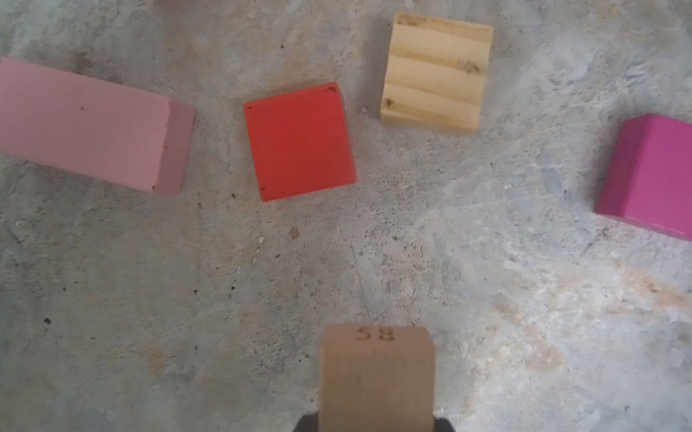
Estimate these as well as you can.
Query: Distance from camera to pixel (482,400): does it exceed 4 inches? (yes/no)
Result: Yes
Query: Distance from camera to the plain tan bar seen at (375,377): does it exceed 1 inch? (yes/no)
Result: Yes
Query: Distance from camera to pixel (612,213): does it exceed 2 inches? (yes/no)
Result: Yes
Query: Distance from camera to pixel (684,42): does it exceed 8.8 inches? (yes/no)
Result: No
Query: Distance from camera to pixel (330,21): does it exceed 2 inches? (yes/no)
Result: Yes
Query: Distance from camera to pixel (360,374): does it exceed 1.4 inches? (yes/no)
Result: Yes
